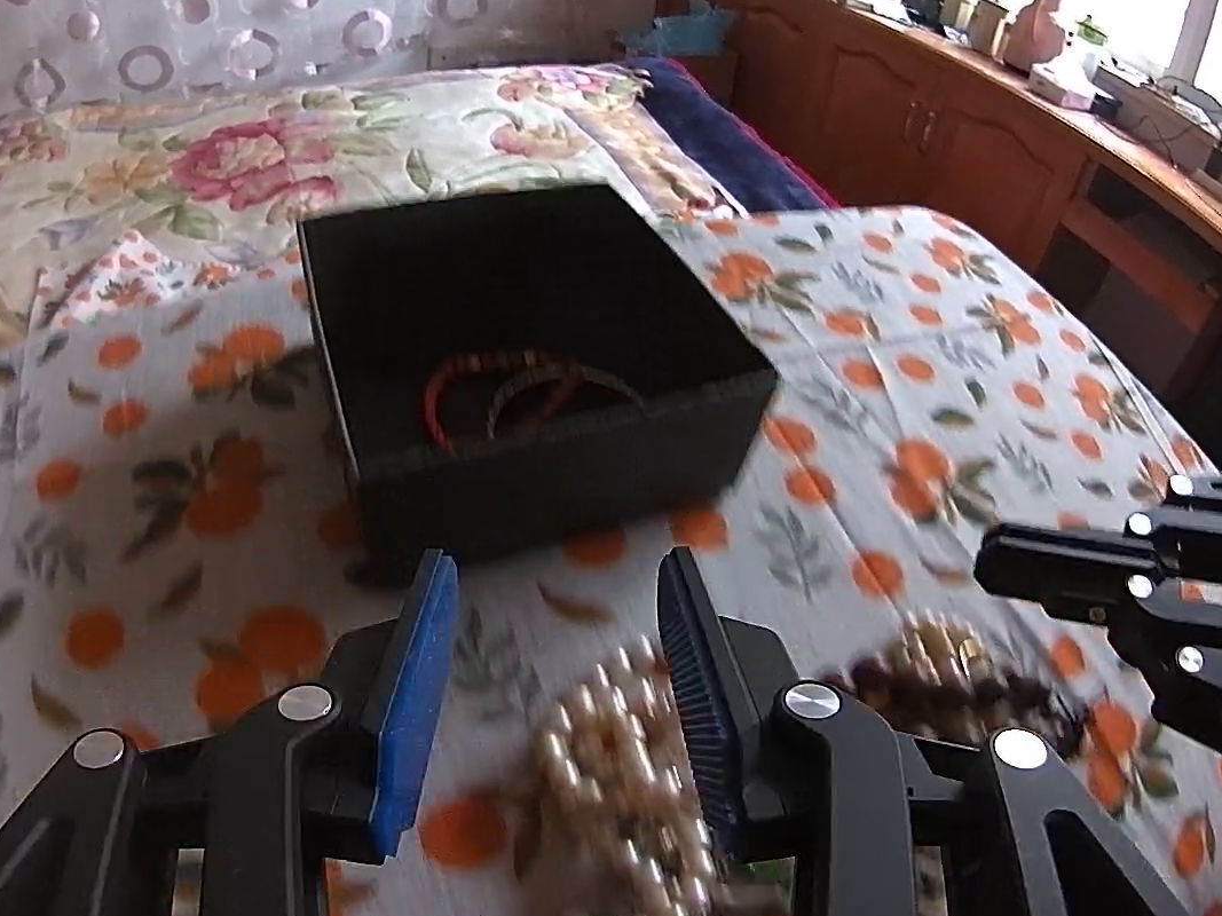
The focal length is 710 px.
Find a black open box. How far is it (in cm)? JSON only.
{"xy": [562, 462], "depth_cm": 18.7}
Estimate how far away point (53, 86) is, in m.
1.461
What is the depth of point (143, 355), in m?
0.262
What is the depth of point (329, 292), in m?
0.256
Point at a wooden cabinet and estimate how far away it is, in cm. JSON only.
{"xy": [962, 118], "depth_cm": 121.8}
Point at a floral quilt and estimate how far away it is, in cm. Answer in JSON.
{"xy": [243, 164], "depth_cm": 96.0}
